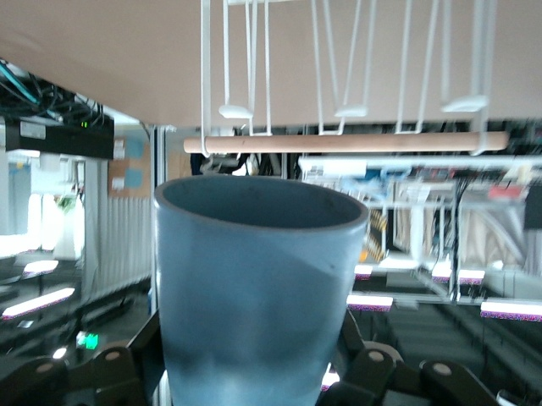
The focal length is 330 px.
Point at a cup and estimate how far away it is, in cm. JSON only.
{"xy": [258, 288], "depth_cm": 9.2}
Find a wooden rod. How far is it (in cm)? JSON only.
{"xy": [381, 141], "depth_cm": 25.3}
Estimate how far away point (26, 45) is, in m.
0.47
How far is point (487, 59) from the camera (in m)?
0.47
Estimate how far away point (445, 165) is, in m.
2.07
